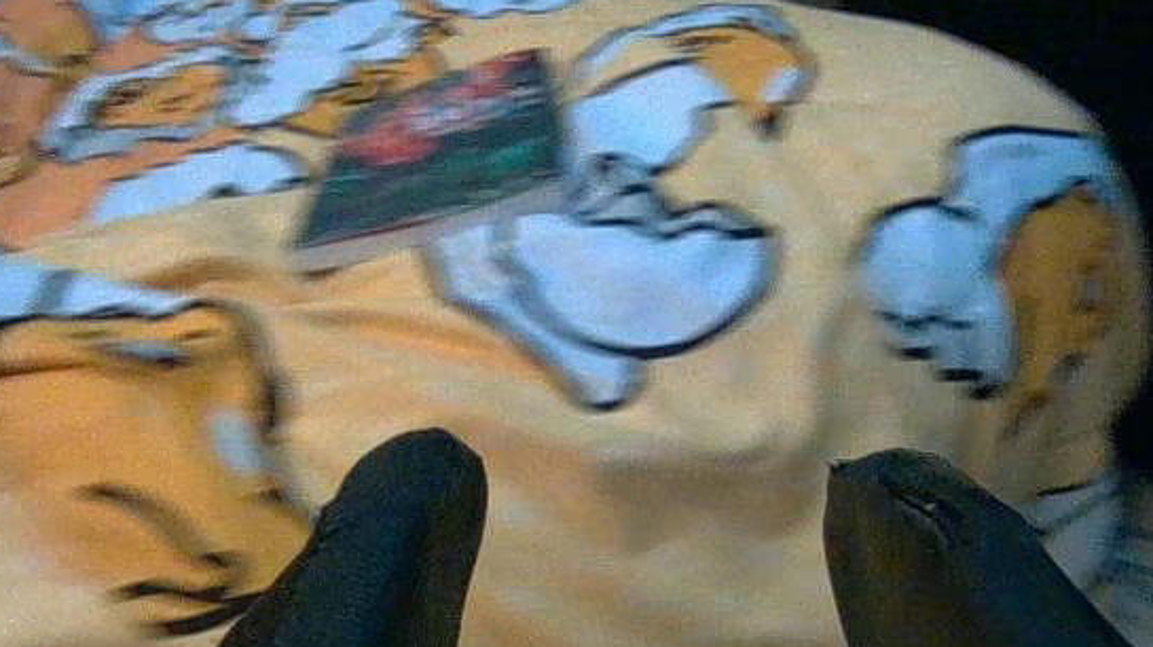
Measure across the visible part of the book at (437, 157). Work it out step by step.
Actual size ~ 13.2 cm
Edges: (318, 188), (562, 125)
Apparent size = sqrt((562 - 318)**2 + (188 - 125)**2) = 252 px
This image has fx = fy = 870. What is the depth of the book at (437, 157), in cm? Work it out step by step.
Depth = focal length * actual size / apparent size = 870 * 13.2 / 252 = 45.6 cm
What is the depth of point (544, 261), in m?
0.369
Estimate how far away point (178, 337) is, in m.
0.314
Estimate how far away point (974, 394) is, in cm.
44.2
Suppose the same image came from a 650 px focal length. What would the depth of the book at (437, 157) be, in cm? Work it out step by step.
Depth = focal length * actual size / apparent size = 650 * 13.2 / 252 = 34.0 cm
